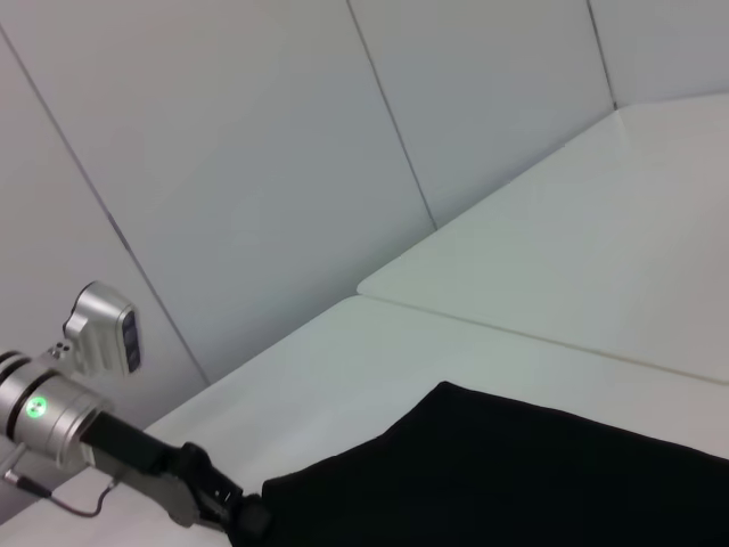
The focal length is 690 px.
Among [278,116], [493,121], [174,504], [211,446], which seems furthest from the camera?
[493,121]

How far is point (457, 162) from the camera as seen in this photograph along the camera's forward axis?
3.290 feet

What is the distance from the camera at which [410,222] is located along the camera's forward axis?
984mm

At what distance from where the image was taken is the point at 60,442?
0.489 metres

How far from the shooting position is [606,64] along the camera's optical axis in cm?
109.4

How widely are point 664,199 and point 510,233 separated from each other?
0.178 m

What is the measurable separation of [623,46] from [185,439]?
2.763ft

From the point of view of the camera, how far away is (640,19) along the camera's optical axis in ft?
3.320

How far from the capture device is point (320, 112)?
893 mm

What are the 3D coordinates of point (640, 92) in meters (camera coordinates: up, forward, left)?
(0.285, 1.085, -0.420)

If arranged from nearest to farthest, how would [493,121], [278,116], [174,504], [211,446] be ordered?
[174,504] < [211,446] < [278,116] < [493,121]

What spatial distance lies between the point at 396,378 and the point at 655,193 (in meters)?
0.378

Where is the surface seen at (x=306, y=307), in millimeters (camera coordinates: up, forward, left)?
(-42, 931, 87)

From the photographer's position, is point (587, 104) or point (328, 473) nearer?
point (328, 473)

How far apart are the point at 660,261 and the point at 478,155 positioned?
0.419 meters

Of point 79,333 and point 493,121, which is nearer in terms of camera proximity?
point 79,333

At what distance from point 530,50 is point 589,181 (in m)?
0.248

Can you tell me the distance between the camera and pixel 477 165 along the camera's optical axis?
1.020 metres

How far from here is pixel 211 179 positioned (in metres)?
0.845

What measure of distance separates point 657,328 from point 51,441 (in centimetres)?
46.5

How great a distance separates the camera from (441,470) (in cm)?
50.3

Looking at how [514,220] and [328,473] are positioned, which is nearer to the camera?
[328,473]

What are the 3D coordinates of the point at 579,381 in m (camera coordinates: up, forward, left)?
(-0.082, 0.538, -0.161)
